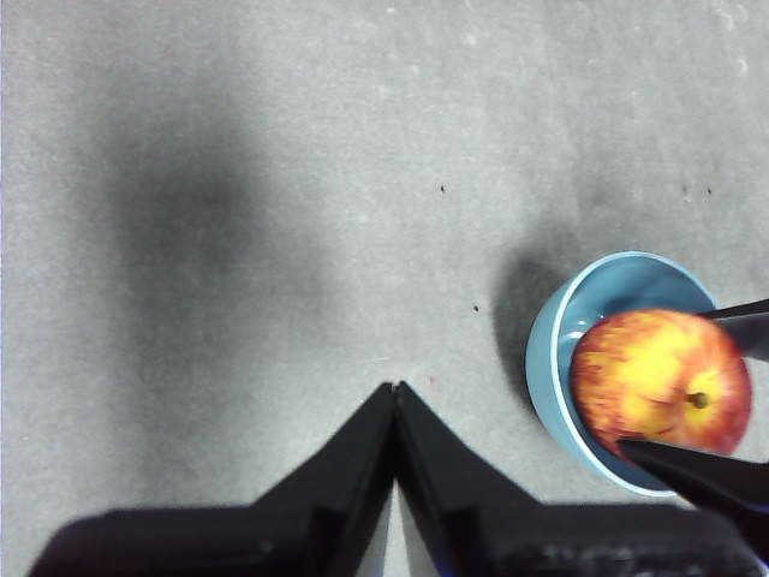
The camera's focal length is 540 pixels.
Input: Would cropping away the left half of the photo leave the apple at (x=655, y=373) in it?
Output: yes
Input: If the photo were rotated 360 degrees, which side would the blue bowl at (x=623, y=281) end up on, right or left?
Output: right
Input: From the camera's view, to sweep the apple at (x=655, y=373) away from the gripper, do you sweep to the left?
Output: no
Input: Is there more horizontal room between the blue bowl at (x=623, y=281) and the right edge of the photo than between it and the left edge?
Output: no
